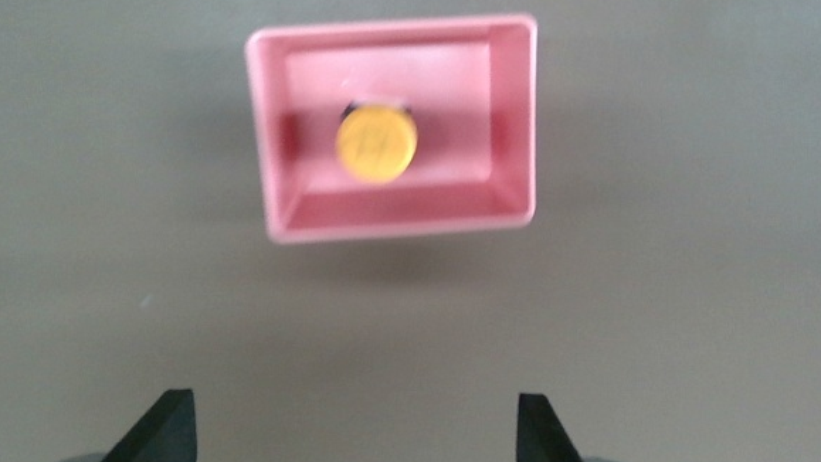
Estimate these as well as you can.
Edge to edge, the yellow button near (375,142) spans 4.0 cm.
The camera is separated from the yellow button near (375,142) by 27.5 cm.
